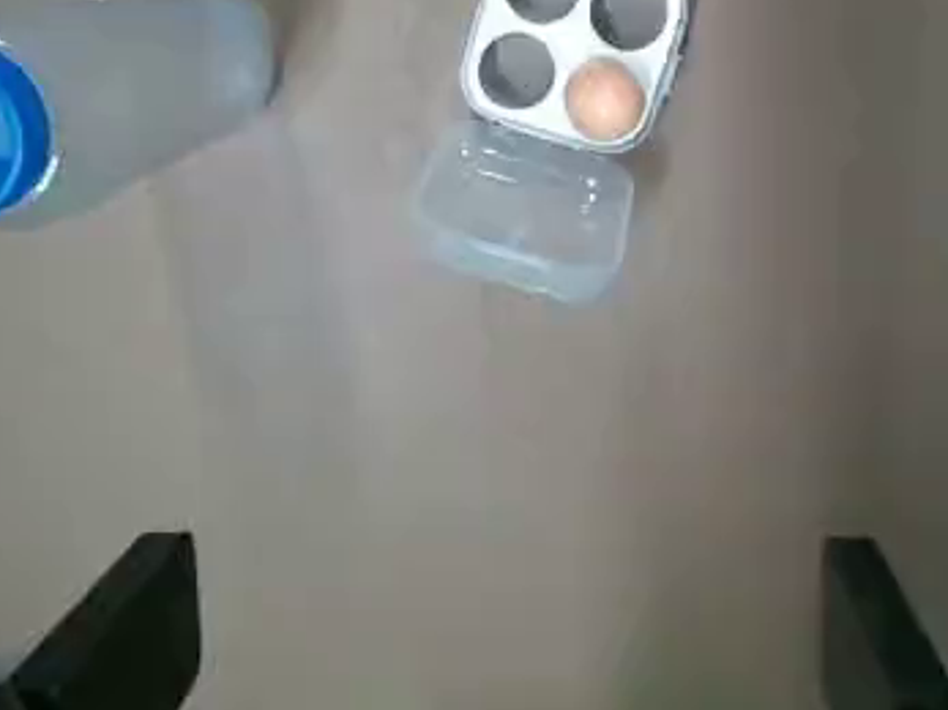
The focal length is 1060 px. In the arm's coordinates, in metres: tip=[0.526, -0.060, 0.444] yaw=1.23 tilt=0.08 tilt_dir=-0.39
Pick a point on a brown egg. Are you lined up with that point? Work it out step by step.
Brown egg: pixel (602, 96)
Where the gripper would land: (573, 142)
Gap right in the image ≈ 0.016 m
Gap up in the image ≈ 0.025 m
Image right, in the arm's axes = (cos(yaw), sin(yaw)) = (cos(1.23), sin(1.23)) = (0.334, 0.942)
Image up, in the arm's axes = (-sin(yaw), cos(yaw)) = (-0.942, 0.334)
Move = gap right × image right + gap up × image up = 0.016 × (0.334, 0.942) + 0.025 × (-0.942, 0.334) = (-0.018, 0.023) m
New position = tip + move = (0.526, -0.060) + (-0.018, 0.023) = (0.508, -0.037) m
Length of the move = √((-0.018)² + 0.023²) = 0.029 m
Lined up (within 0.02 m)? 0.029 ≥ 0.02, so no
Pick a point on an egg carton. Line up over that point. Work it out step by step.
Egg carton: pixel (572, 1)
Where the gripper would land: (573, 142)
Gap right in the image ≈ 0.000 m
Gap up in the image ≈ 0.072 m
Image right, in the arm's axes = (cos(yaw), sin(yaw)) = (cos(1.23), sin(1.23)) = (0.334, 0.942)
Image up, in the arm's axes = (-sin(yaw), cos(yaw)) = (-0.942, 0.334)
Move = gap right × image right + gap up × image up = 0.000 × (0.334, 0.942) + 0.072 × (-0.942, 0.334) = (-0.068, 0.024) m
New position = tip + move = (0.526, -0.060) + (-0.068, 0.024) = (0.458, -0.036) m
Length of the move = √((-0.068)² + 0.024²) = 0.072 m
Lined up already (within 0.02 m)? 0.072 ≥ 0.02, so no
